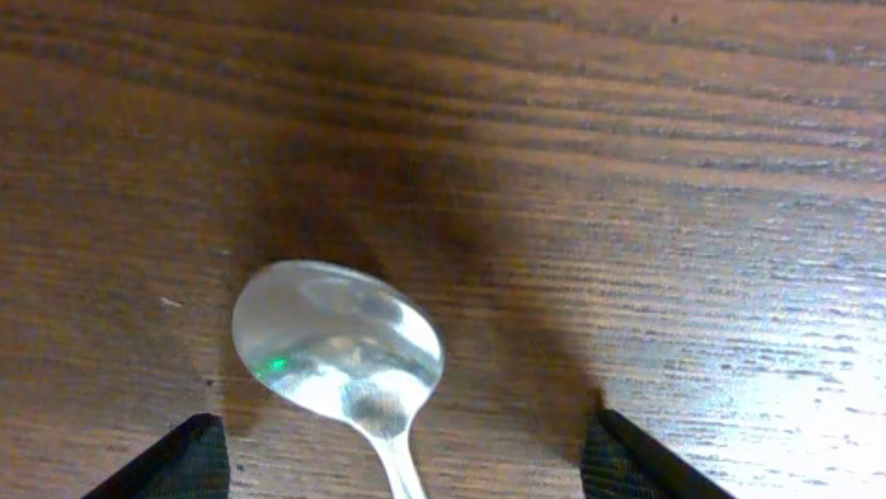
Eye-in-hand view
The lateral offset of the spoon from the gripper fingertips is 1 cm left.
